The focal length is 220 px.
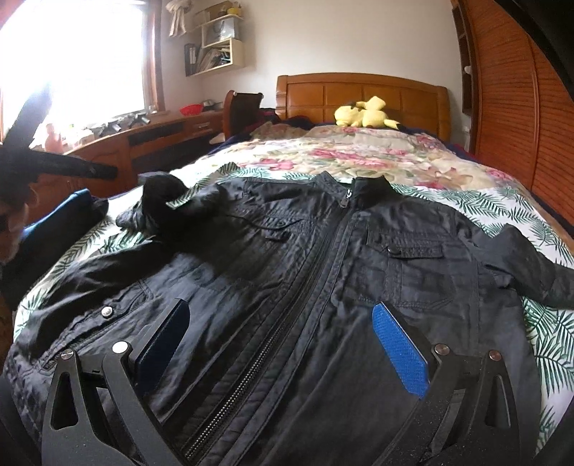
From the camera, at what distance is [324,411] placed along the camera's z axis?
0.109 m

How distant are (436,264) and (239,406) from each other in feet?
0.861

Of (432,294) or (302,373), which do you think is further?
(432,294)

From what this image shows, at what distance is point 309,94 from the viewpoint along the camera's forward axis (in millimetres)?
1522

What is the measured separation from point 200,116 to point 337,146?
113.3 cm

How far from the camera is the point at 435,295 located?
0.184m

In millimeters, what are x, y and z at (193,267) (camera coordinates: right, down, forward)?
(-106, 36, 252)

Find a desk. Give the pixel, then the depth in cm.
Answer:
(151,140), 113.8 cm

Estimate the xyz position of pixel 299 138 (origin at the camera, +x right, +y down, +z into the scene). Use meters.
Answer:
(0.112, -0.587, 1.214)

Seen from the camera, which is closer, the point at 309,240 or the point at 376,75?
the point at 309,240

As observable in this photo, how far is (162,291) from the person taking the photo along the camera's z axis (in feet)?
0.701

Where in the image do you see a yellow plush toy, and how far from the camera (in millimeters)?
[364,113], 1306 millimeters

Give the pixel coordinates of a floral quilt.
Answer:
(359,154)

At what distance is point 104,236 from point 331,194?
46.5 centimetres

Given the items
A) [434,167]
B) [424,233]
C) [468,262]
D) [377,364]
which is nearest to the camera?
[377,364]

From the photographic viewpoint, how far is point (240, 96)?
1.134 meters

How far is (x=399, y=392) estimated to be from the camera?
11.1 cm

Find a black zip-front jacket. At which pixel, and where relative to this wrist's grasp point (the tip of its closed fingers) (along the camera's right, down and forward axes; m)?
[323, 269], offset (0.049, 0.000, 0.120)

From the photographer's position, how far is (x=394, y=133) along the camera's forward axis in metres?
1.172

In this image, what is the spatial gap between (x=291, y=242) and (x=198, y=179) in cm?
37.4

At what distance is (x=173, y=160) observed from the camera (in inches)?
52.15
